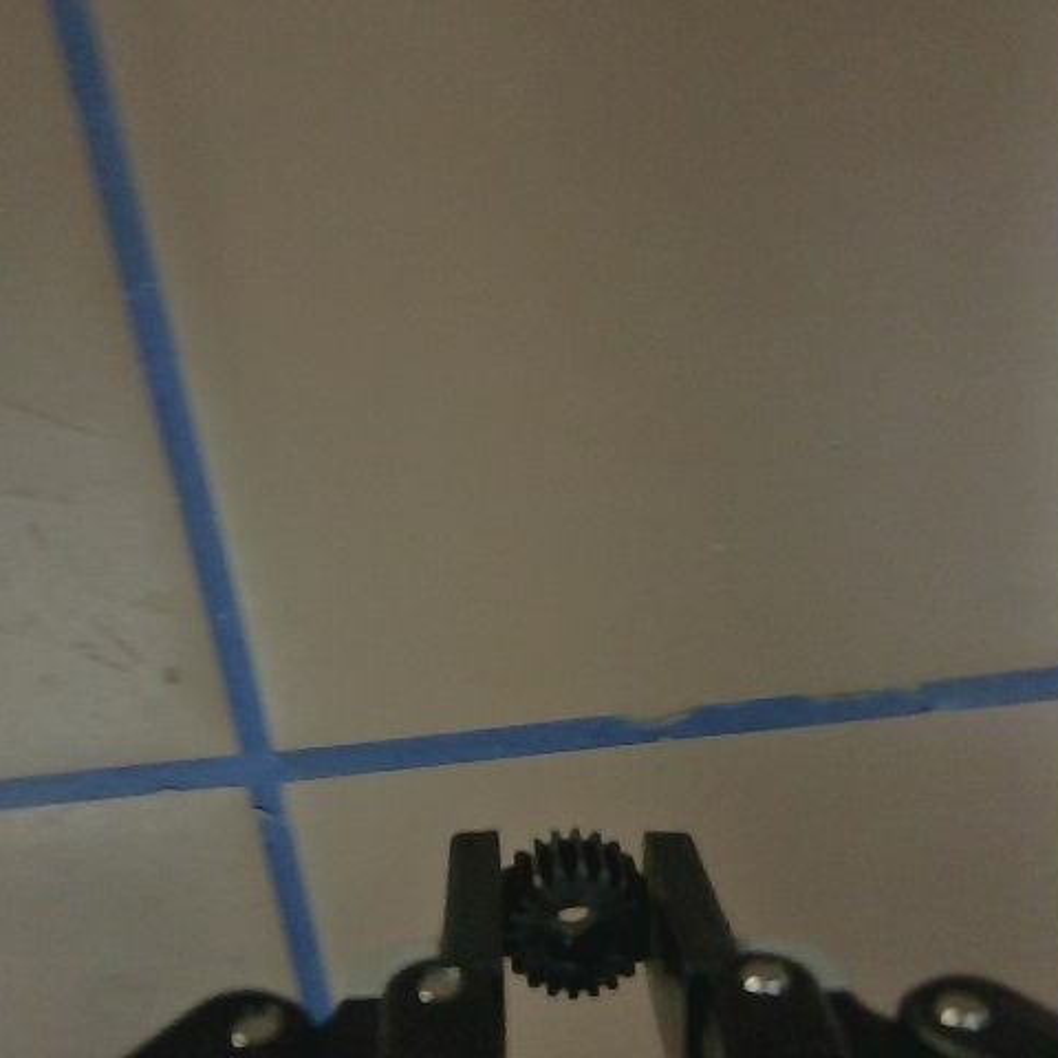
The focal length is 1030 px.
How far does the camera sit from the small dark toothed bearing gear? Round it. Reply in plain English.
Looking through the camera, the small dark toothed bearing gear is about 5 inches away.
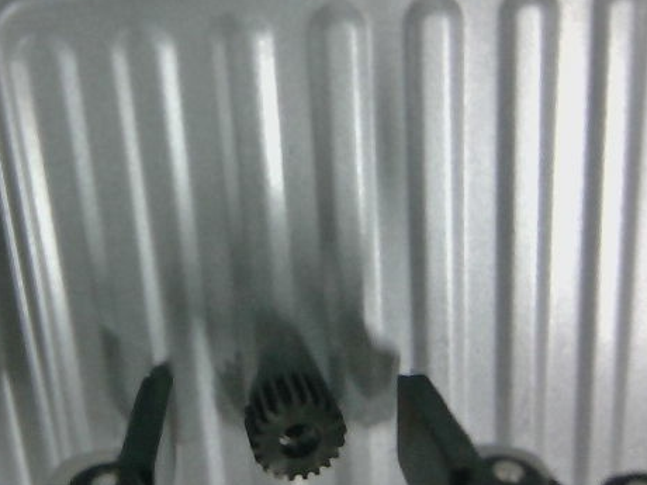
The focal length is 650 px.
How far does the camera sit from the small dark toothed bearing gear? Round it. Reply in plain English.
Looking through the camera, the small dark toothed bearing gear is about 6 inches away.
